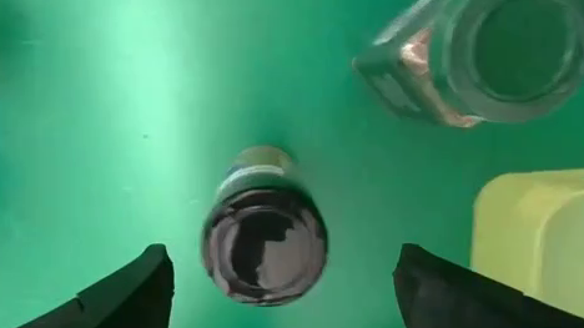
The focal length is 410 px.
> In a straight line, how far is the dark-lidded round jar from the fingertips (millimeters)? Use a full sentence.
The dark-lidded round jar is located 19 mm from the end effector's fingertips.
